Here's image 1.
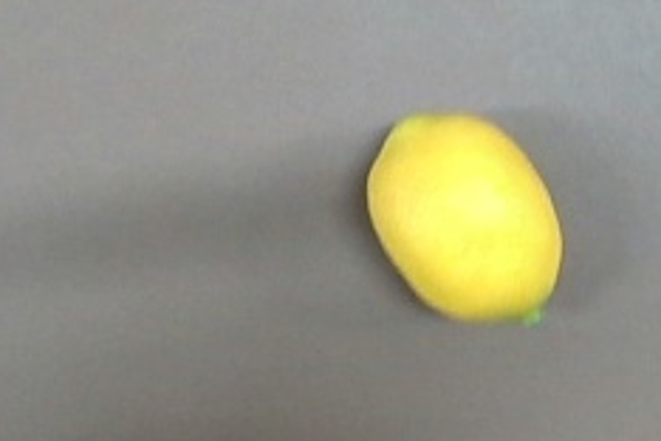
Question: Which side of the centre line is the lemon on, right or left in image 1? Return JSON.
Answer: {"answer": "right"}

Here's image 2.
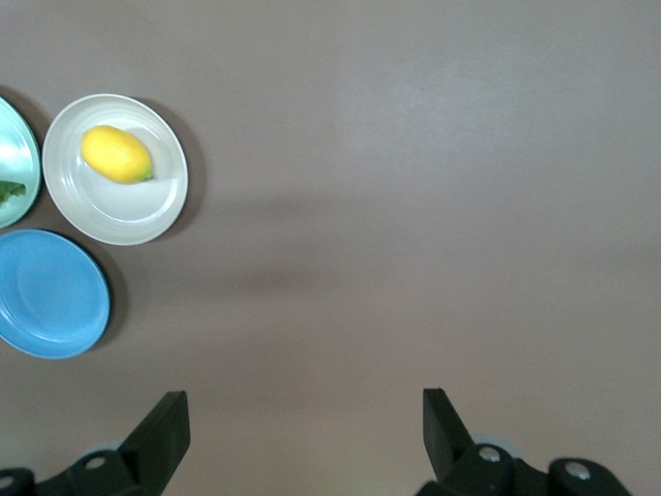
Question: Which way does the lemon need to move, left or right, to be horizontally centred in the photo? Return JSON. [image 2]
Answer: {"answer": "right"}

